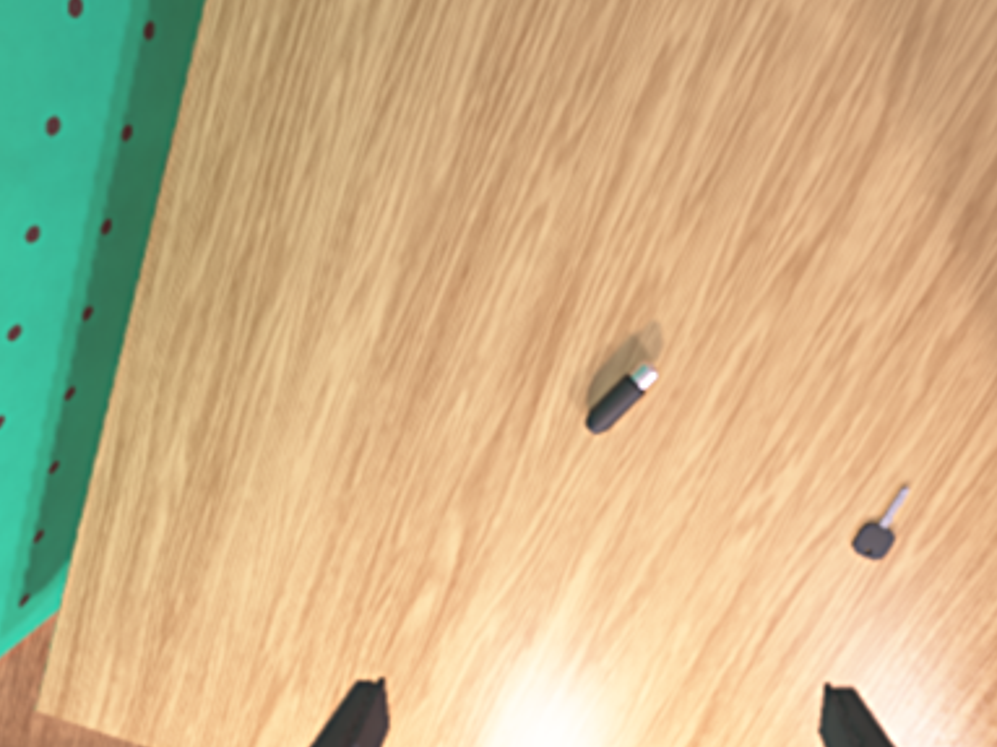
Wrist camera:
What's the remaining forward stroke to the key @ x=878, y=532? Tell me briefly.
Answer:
27.6cm more.
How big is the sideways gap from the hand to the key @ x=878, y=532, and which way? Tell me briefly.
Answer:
Should be 17.0cm right.
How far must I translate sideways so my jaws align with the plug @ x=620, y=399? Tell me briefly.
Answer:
About 0.9cm right, I think.
